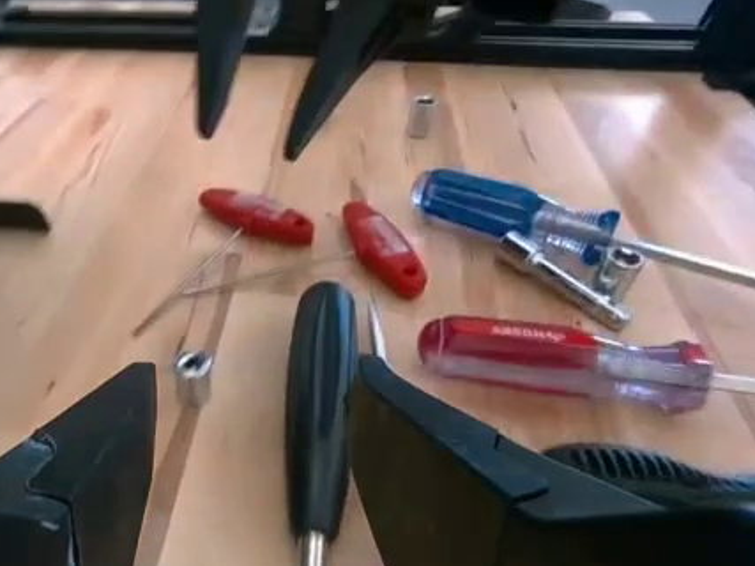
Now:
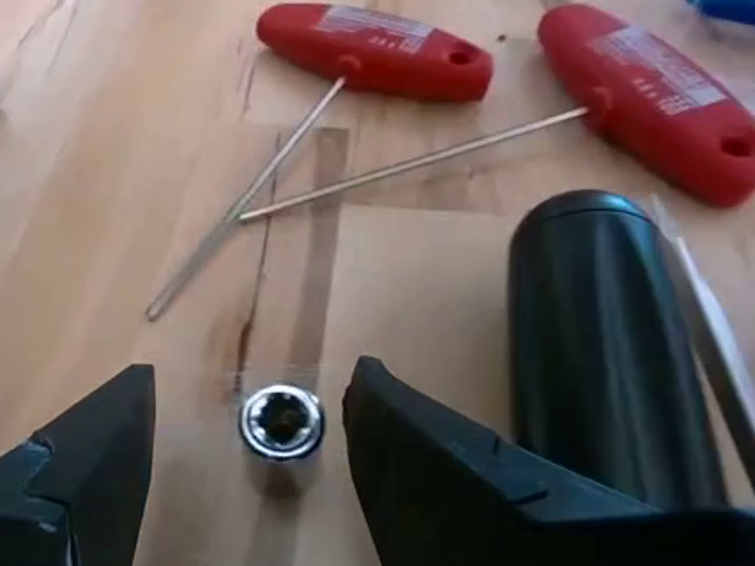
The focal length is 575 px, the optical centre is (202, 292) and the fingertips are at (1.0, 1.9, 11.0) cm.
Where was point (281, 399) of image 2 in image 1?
[196, 356]
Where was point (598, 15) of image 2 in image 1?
[366, 208]
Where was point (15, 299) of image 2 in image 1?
[62, 325]
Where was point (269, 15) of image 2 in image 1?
[206, 193]
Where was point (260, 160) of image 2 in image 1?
[195, 266]
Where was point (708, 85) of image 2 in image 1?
[403, 244]
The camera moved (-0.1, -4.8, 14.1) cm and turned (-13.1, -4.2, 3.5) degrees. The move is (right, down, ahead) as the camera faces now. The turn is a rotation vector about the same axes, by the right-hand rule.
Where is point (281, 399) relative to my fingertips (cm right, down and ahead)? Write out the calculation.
Match in image 1: (196, 356)
Lens distortion: small
With the camera's turn undone = (196, 356) rotated by (13.1, 4.2, -3.5) degrees = (238, 223)
Shift in y = 223 - 399 = -176 px
Pixels from centre = 223 - 292 = -69 px
Depth = (focal length × move down - pixels from centre × move ahead) / shift = (575 × (-4.8) - (-69) × 14.1) / (-176) = (-2760 - (-972.9)) / (-176) = -1787.1 / (-176) = 10.2 cm
Right of the camera = (x - centre x) × depth / focal length = (281 - 202) × 10.2 / 575 = 1.4 cm
Down from the camera = (y - centre y) × depth / focal length = (399 - 292) × 10.2 / 575 = 1.9 cm
Offset = (right, down, depth) - fingertips = (1.4, 1.9, 10.2) - (1.0, 1.9, 11.0) = (0.4, 0.0, -0.8) cm
Between the fingers? yes
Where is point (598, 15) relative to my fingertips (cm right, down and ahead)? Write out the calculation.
Match in image 1: (366, 208)
Lens distortion: small
With the camera's turn undone = (366, 208) rotated by (13.1, 4.2, -3.5) degrees = (415, 50)
Shift in x = 415 - 598 = -183 px
Pixels from centre = 415 - 202 = 213 px
Depth = (focal length × move right - pixels from centre × move ahead) / shift = (575 × (-0.1) - 213 × 14.1) / (-183) = (-57.5 - 3003.3) / (-183) = -3060.8 / (-183) = 16.7 cm
Right of the camera ≈ 11.7 cm
Down from the camera ≈ -8.2 cm
Offset = (right, down, depth) - fingertips = (11.7, -8.2, 16.7) - (1.0, 1.9, 11.0) = (10.7, -10.1, 5.7) cm
Between the fingers? no
